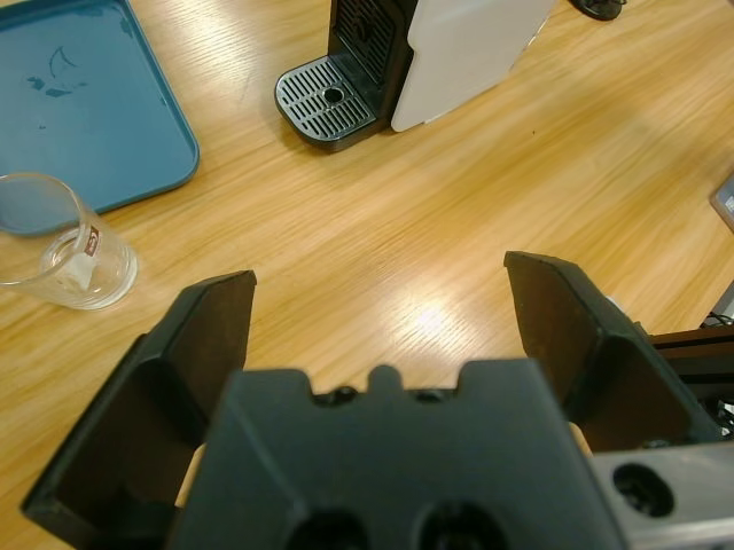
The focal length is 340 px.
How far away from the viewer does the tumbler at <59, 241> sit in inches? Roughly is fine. ~10 inches
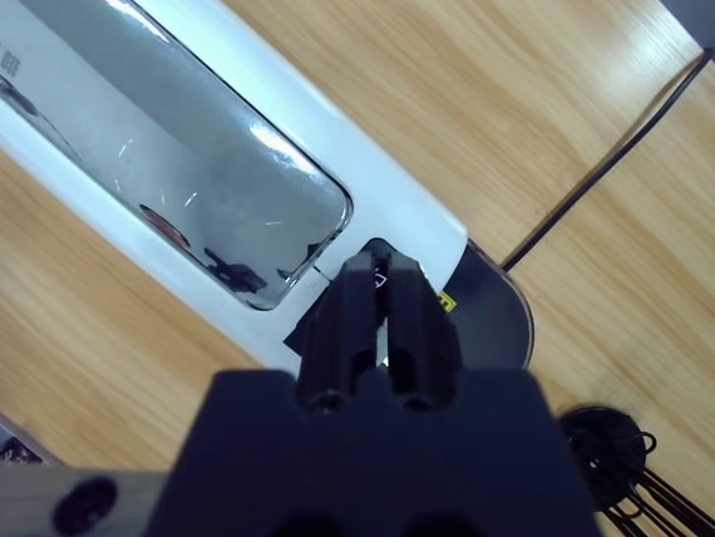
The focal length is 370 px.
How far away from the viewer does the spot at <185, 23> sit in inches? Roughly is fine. ~5 inches
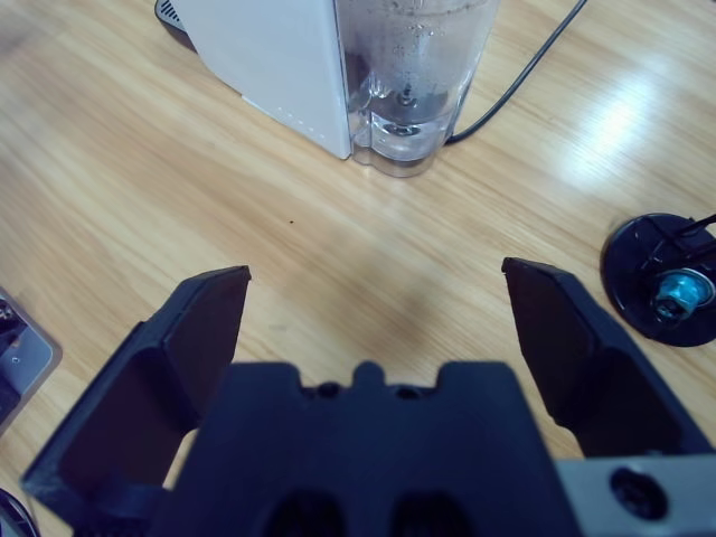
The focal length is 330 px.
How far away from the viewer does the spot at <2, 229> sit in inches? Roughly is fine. ~11 inches
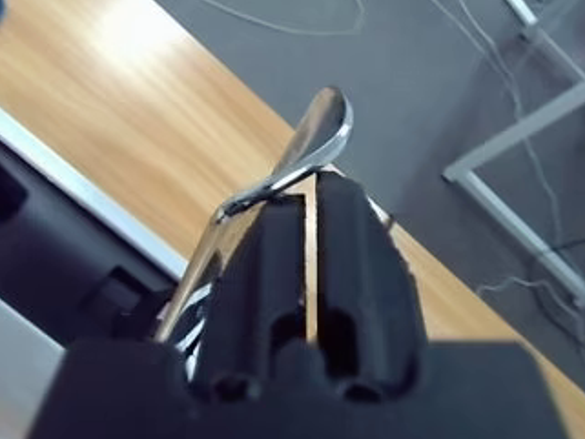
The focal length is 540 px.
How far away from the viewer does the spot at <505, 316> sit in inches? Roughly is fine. ~70 inches
